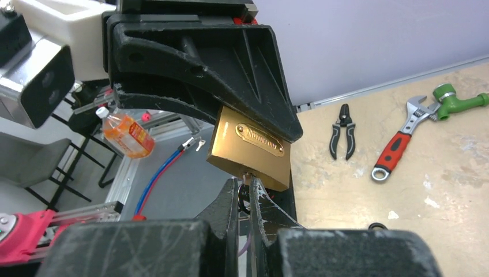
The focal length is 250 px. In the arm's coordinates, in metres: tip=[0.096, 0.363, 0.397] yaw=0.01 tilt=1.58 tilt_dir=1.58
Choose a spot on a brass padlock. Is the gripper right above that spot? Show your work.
Brass padlock: at (247, 151)
Going straight down, the gripper lands: below the image
Offset right in the image ≈ 0.004 m
Offset up in the image ≈ 0.018 m
Image right, in the arm's axes = (cos(yaw), sin(yaw)) = (cos(0.01), sin(0.01)) = (1.000, 0.010)
Image up, in the arm's axes = (-sin(yaw), cos(yaw)) = (-0.010, 1.000)
Move = offset right · image right + offset up · image up = 0.004 · (1.000, 0.010) + 0.018 · (-0.010, 1.000) = (0.004, 0.018) m
Target = tip + move = (0.096, 0.363) + (0.004, 0.018) = (0.100, 0.381) m
Length of the move = √(0.004² + 0.018²) = 0.018 m
Lined up (within 0.02 m)? 0.018 < 0.02, so yes
